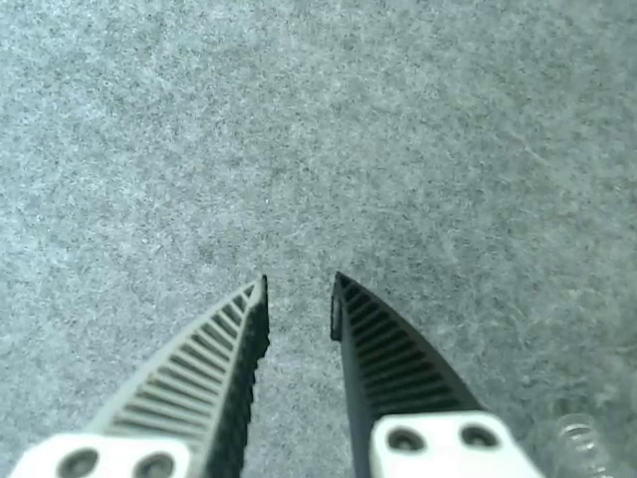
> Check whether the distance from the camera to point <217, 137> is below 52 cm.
yes
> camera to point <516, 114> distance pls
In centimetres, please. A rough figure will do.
24
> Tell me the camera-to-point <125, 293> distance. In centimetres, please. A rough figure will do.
22
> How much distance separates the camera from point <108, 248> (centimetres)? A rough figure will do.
22
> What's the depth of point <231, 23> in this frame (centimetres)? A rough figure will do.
25
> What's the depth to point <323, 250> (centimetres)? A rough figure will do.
23
